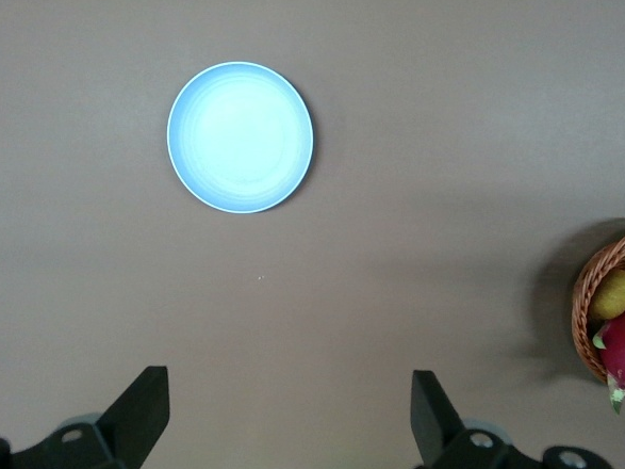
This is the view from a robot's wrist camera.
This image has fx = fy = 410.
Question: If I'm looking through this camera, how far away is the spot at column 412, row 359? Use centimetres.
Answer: Somewhere near 62.7 centimetres.

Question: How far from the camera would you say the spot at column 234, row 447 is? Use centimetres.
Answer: About 67.8 centimetres from the camera.

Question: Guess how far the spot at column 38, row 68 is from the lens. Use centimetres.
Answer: 58.0 centimetres, roughly.

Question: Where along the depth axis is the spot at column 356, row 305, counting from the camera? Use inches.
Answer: About 24.2 inches from the camera.

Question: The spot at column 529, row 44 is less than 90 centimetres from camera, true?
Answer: Yes

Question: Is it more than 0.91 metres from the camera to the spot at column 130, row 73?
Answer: No

